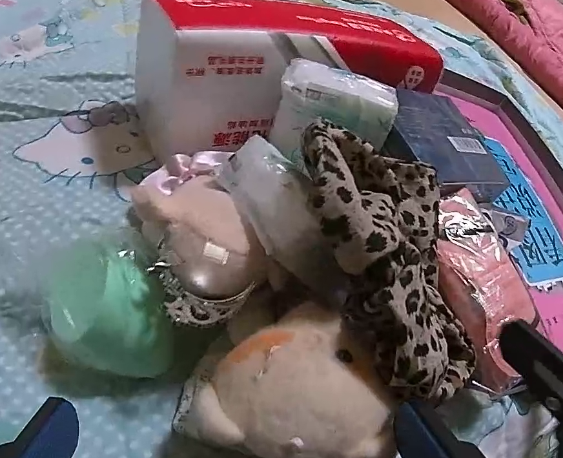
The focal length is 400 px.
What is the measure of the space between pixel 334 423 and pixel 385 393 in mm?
20

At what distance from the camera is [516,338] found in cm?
12.9

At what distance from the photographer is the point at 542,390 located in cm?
10.8

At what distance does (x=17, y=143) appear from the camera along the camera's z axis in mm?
188

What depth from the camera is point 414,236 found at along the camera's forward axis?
156 mm

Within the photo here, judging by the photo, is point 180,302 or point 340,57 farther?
point 340,57

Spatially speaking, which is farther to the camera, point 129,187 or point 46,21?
point 46,21

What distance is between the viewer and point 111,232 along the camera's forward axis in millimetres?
167

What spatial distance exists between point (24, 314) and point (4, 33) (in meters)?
0.28

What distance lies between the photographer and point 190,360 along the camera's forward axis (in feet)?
0.48

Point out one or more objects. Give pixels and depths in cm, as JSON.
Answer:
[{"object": "leopard-print scrunchie", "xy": [384, 250], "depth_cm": 10.6}, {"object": "red-and-white tissue pack", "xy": [235, 62], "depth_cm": 17.5}, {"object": "cream plush toy", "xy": [295, 386], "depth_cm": 10.1}]

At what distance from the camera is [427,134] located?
199 mm

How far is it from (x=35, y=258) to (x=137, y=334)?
0.226 ft

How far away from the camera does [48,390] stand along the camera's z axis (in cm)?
12.0

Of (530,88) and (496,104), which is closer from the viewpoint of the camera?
(496,104)

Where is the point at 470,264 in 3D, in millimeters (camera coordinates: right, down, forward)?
(87, 13, 167)

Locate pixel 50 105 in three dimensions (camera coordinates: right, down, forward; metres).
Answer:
(-0.141, -0.083, 0.211)

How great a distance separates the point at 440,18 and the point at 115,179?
2.541 feet
